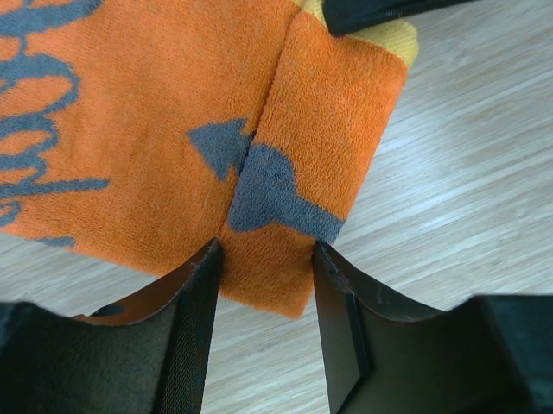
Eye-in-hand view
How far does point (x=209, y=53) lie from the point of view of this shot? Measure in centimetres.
About 13.5 cm

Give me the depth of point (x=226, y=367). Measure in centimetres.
About 17.8 cm

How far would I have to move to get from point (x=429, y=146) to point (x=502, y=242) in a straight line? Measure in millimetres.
About 64 mm

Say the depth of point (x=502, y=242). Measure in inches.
About 6.7 in

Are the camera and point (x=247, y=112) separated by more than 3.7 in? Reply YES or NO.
YES

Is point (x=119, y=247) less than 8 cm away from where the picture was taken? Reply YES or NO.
NO

